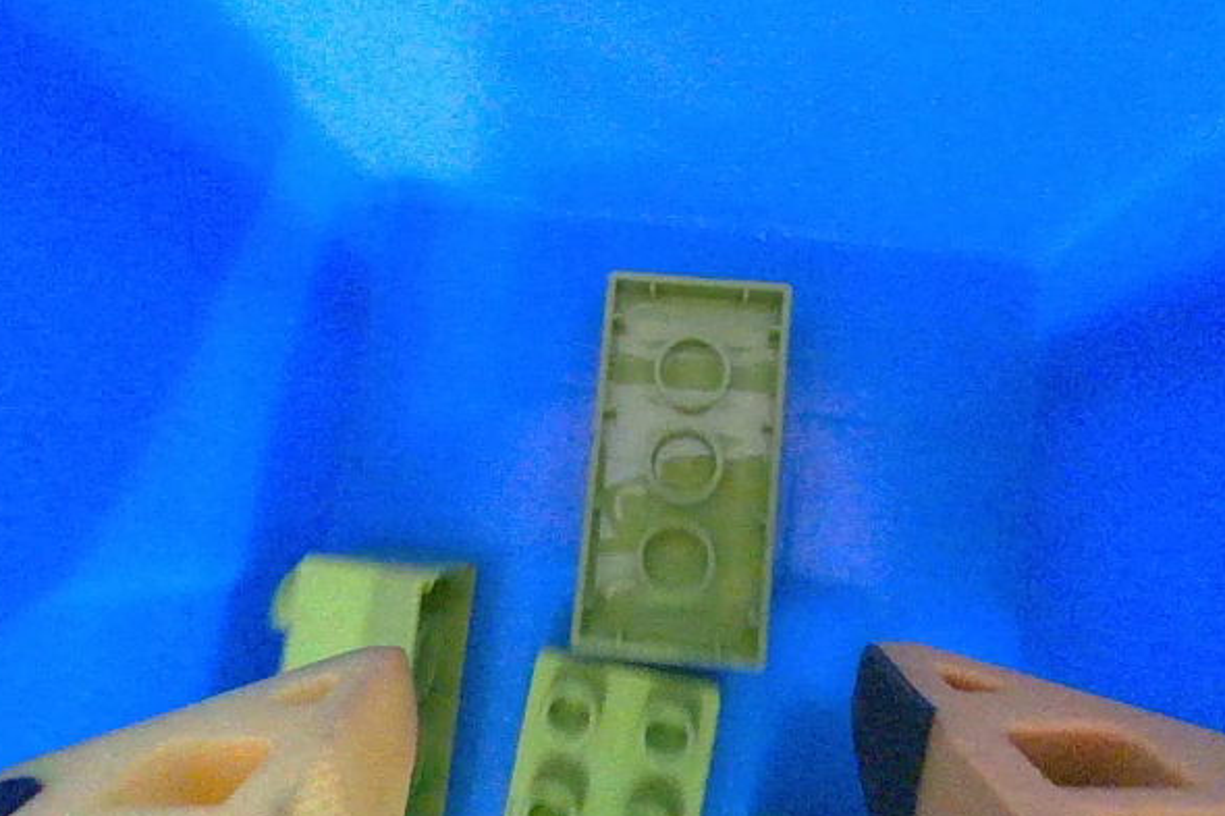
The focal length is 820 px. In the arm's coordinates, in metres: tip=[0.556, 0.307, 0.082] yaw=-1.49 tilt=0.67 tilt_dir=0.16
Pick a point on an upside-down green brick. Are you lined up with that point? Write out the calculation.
Upside-down green brick: pixel (679, 470)
Spot straight below the gripper: (652, 648)
Offset right in the image ≈ 0.005 m
Offset up in the image ≈ 0.030 m
Image right, in the arm's axes = (cos(yaw), sin(yaw)) = (cos(-1.49), sin(-1.49)) = (0.081, -0.997)
Image up, in the arm's axes = (-sin(yaw), cos(yaw)) = (0.997, 0.081)
Move = offset right * image right + offset up * image up = 0.005 * (0.081, -0.997) + 0.030 * (0.997, 0.081) = (0.030, -0.003) m
New position = tip + move = (0.556, 0.307) + (0.030, -0.003) = (0.586, 0.304) m
Length of the move = sqrt(0.030^2 + (-0.003)^2) = 0.030 m
Lined up (within 0.02 m)? 0.030 >= 0.02, so no
